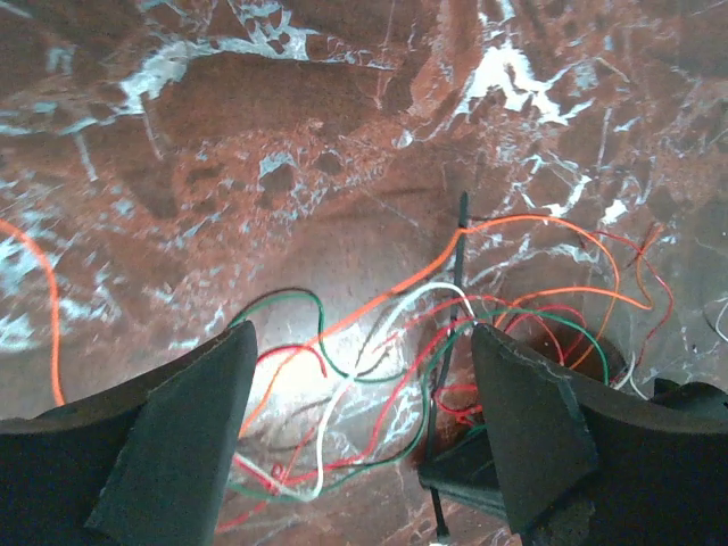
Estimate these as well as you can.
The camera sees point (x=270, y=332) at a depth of 241 millimetres.
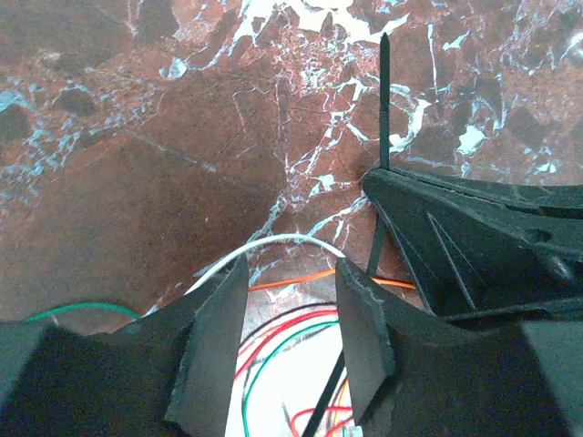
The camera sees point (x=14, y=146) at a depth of 139 millimetres.
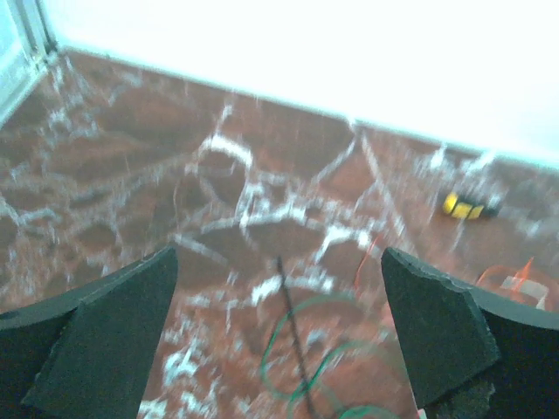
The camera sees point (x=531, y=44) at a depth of 444 millimetres.
